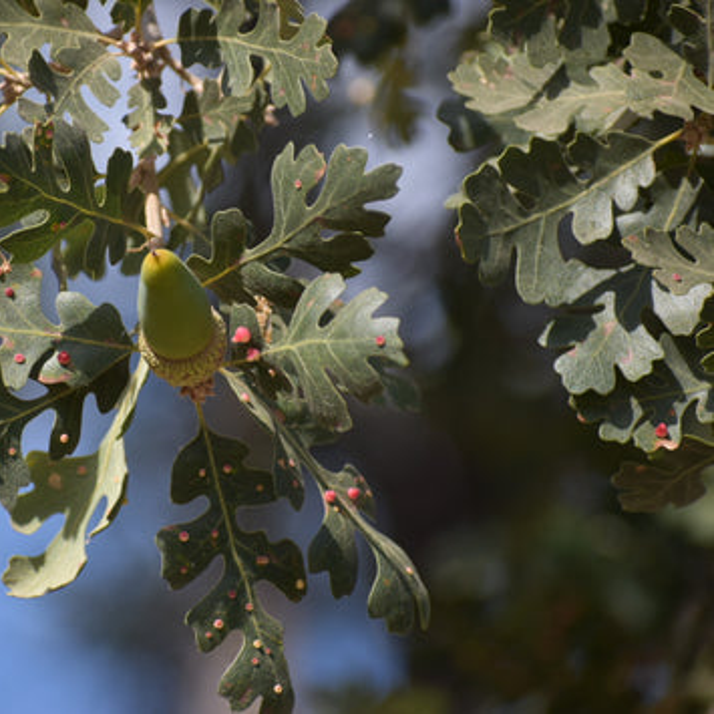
Operator: How broad is the acorn cap? Answer in a sentence.
Robot: I'd say 1.6 centimetres.
Operator: In the real world, how long is the green acorn? Tell me briefly.
Robot: Approximately 2.7 centimetres.
Operator: Tell me the width of the green acorn in the real world. Answer in a sentence.
Robot: That'd be about 1.4 centimetres.
Operator: Please compute the straight-line distance between the sunlit leaf at pixel [71, 503] and the acorn cap at pixel [194, 365]. Tell me briefly.
Robot: Looks like 3.8 centimetres.
